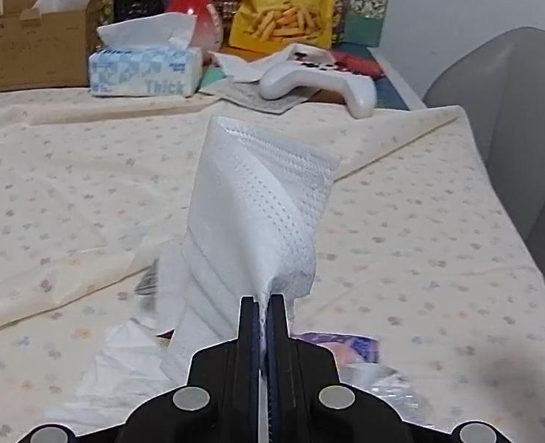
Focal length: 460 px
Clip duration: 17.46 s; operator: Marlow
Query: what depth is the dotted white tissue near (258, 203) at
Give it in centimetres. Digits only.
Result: 13.8
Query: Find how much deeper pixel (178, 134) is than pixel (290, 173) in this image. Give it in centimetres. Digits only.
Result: 33.3
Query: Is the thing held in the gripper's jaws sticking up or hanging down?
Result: It is sticking up above the jaws.
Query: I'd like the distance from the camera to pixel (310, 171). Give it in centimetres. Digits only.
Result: 15.0
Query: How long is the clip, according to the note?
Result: 17.46 s
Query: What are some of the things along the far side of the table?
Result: cardboard box, tissue pack, yellow food bag, white curved object
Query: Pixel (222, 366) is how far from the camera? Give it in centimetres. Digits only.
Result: 9.3
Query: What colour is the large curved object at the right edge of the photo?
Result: grey
